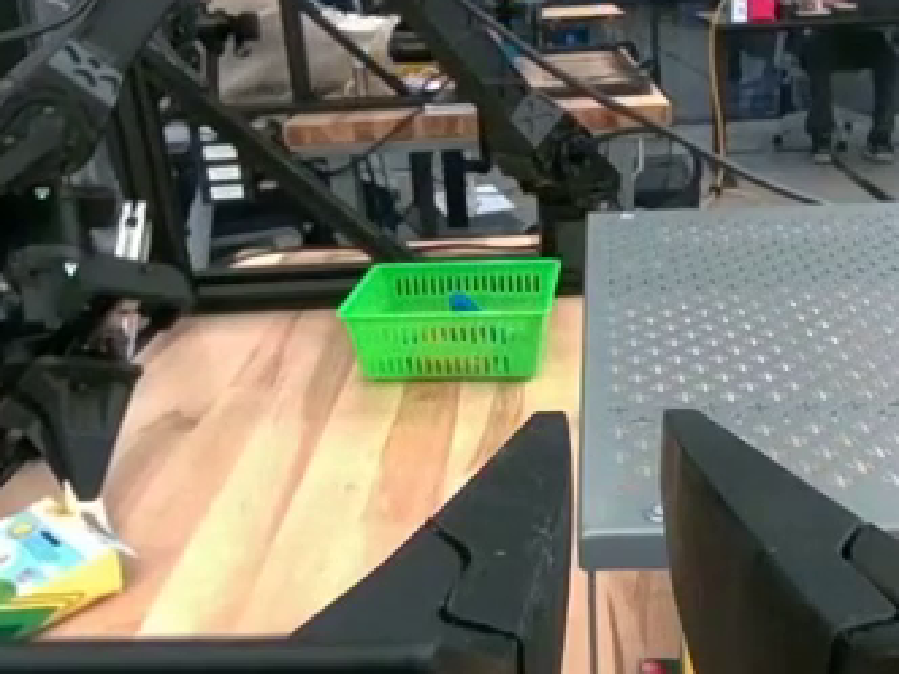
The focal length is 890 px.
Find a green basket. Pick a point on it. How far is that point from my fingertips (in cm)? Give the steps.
Where the fingertips would meet: pixel (634, 468), depth: about 10.9 cm
Green basket: pixel (423, 342), depth: about 62.2 cm
Forward = object depth - fingertip depth = 62.2 - 10.9 = 51.3 cm
Right of the fingertips: about -9.8 cm
Down from the fingertips: about -0.1 cm
Total distance = sqrt(forward^2 + right^2 + down^2) = sqrt(51.3^2 + (-9.8)^2 + (-0.1)^2) = 52.2 cm
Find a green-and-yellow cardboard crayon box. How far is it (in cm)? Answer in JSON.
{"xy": [20, 572], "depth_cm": 41.6}
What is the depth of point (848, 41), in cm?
382.0
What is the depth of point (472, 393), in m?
0.614
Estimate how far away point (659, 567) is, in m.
0.240
